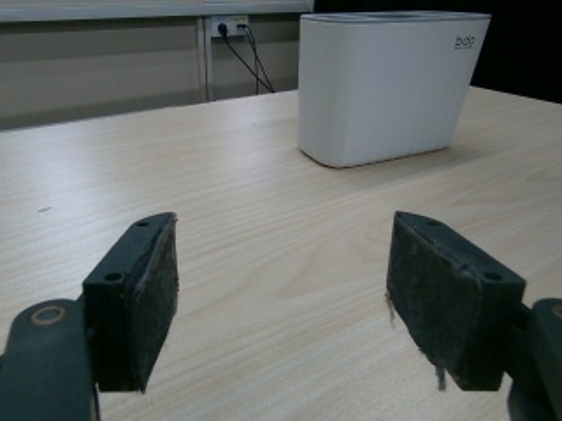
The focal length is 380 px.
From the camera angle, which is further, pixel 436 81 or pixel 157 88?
pixel 157 88

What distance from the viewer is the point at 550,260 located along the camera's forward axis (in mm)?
229

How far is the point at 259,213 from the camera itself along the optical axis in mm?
259

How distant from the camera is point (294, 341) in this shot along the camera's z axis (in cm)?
16.6

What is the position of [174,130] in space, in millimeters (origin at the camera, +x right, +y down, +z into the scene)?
(-112, -84, 393)

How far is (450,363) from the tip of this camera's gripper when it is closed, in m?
0.053

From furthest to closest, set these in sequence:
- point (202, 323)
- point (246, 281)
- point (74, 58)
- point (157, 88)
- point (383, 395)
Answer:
point (157, 88) > point (74, 58) > point (246, 281) > point (202, 323) > point (383, 395)

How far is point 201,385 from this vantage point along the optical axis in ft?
0.474

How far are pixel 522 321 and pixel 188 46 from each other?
5.337 feet

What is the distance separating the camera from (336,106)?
0.967ft

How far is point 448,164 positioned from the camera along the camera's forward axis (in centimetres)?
34.7

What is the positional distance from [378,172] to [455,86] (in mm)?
97

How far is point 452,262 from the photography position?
0.080m

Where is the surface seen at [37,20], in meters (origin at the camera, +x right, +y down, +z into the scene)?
(-0.777, -0.609, 1.153)

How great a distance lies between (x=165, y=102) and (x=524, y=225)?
4.936 feet

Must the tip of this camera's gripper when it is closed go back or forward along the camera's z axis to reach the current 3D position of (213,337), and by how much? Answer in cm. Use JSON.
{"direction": "forward", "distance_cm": 5.1}

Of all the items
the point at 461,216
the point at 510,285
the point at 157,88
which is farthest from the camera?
the point at 157,88

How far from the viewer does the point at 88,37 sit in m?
1.273

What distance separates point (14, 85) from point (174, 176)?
127.9 centimetres

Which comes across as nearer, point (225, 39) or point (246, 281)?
point (246, 281)

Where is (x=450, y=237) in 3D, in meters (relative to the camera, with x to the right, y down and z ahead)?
(0.038, 0.006, 0.089)

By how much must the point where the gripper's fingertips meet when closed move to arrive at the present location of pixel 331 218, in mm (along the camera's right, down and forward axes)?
(32, -2, 143)

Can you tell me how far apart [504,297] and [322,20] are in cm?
25.7

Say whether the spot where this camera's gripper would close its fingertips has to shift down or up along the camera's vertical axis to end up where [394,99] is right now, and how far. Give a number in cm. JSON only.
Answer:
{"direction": "up", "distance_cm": 9.5}

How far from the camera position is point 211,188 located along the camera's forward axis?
0.286 meters

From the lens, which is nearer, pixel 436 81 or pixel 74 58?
pixel 436 81

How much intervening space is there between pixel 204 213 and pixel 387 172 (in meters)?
0.159
